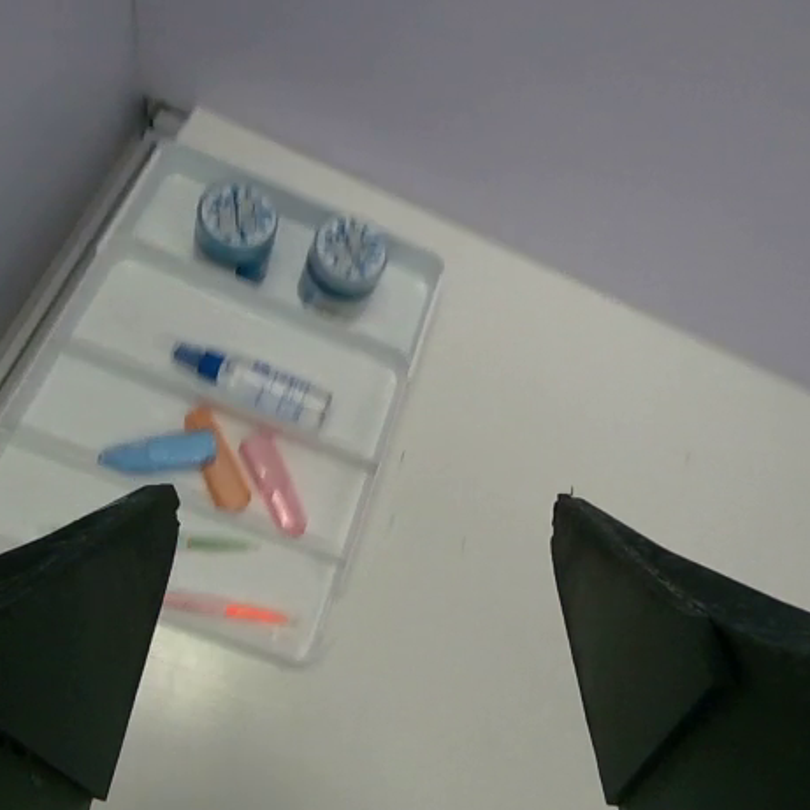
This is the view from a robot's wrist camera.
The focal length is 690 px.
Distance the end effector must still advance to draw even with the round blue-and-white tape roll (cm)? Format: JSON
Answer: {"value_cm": 38.6}
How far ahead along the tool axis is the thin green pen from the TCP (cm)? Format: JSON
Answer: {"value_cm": 17.6}
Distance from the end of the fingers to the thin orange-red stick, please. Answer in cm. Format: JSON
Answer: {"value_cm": 38.1}
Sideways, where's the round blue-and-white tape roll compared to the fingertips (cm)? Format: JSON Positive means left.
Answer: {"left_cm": 11.5}
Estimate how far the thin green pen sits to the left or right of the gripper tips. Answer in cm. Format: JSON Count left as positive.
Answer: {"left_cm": 12.2}
